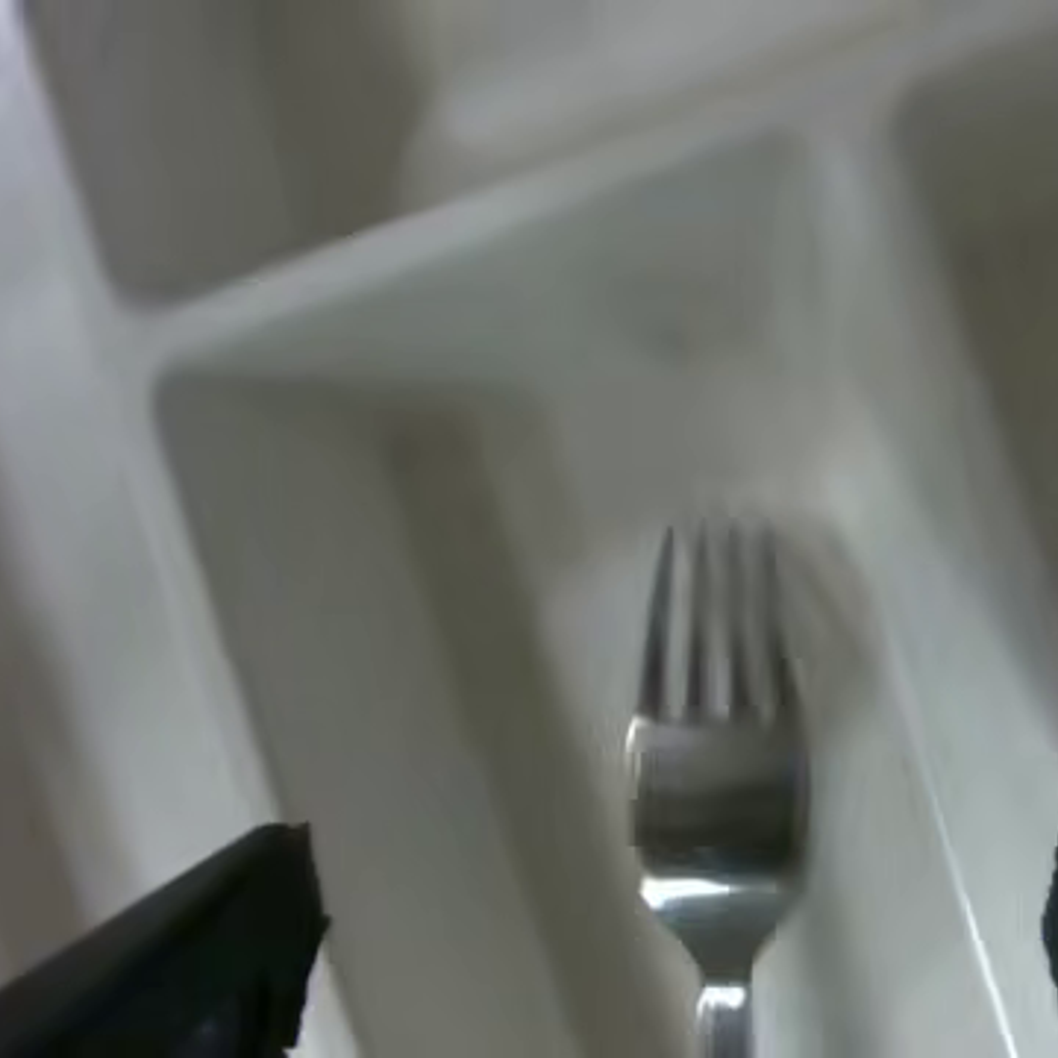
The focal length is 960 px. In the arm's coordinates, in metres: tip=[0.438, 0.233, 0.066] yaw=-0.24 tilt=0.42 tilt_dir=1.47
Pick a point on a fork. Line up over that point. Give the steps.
Fork: at (712, 771)
Spot straight below the gripper: (695, 747)
Gap right in the image ≈ 0.003 m
Gap up in the image ≈ -0.003 m
Image right, in the arm's axes = (cos(yaw), sin(yaw)) = (cos(-0.24), sin(-0.24)) = (0.971, -0.238)
Image up, in the arm's axes = (-sin(yaw), cos(yaw)) = (0.238, 0.971)
Move = gap right * image right + gap up * image up = 0.003 * (0.971, -0.238) + (-0.003) * (0.238, 0.971) = (0.002, -0.004) m
New position = tip + move = (0.438, 0.233) + (0.002, -0.004) = (0.440, 0.229) m
Distance to move = sqrt(0.002^2 + (-0.004)^2) = 0.004 m
Lined up before the move (within 0.02 m)? 0.004 < 0.02, so yes
